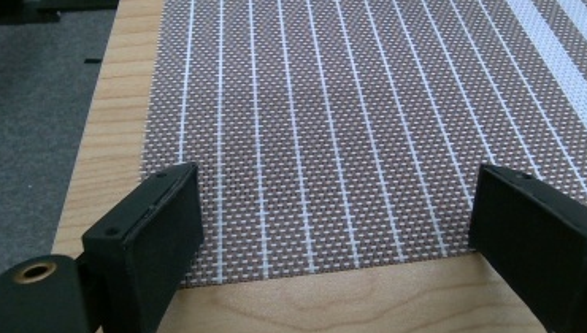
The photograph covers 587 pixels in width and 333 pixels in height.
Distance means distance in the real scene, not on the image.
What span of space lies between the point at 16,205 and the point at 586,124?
39.70 inches

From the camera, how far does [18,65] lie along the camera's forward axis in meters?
1.00

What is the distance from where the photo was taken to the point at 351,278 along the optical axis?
9.6cm

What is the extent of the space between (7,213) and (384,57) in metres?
0.96

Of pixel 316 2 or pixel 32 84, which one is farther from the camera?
pixel 32 84

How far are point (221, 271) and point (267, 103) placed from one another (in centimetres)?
6.0

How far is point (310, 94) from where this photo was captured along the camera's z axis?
0.418ft

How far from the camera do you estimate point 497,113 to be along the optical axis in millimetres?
121

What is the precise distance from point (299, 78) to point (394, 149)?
1.78 inches

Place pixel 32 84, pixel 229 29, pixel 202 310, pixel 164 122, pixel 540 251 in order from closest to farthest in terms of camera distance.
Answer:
pixel 540 251 → pixel 202 310 → pixel 164 122 → pixel 229 29 → pixel 32 84

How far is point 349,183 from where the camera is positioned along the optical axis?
0.361ft

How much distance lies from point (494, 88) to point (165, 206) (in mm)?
122

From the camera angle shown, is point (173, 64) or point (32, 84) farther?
point (32, 84)

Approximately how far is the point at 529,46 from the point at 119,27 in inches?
6.74

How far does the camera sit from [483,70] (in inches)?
5.17

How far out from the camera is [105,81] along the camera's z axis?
0.13 meters

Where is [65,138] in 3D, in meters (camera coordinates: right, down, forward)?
(-0.572, -0.070, 0.882)

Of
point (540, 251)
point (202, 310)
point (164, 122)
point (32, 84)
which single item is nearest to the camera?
point (540, 251)

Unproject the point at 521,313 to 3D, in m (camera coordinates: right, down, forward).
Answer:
(0.062, 0.040, 0.090)

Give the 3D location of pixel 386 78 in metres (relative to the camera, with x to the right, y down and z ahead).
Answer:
(0.036, -0.034, 0.130)

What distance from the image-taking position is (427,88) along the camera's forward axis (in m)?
0.13

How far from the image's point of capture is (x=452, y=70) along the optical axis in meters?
0.13

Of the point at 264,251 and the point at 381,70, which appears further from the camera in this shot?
the point at 381,70
